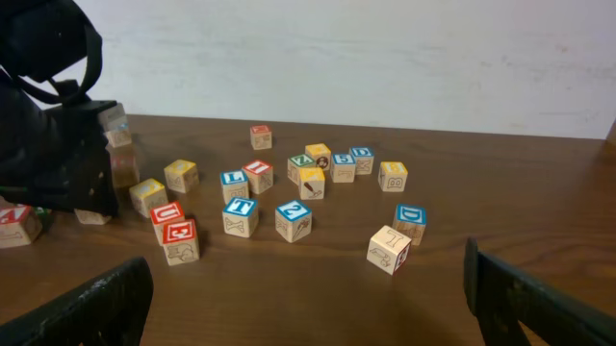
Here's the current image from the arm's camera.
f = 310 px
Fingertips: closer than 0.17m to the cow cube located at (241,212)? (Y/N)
N
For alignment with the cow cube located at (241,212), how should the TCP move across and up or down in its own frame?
left by 0.069m, then down by 0.105m
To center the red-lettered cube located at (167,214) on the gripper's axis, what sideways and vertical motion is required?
left by 0.144m, then down by 0.104m
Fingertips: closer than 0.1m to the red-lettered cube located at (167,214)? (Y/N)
N
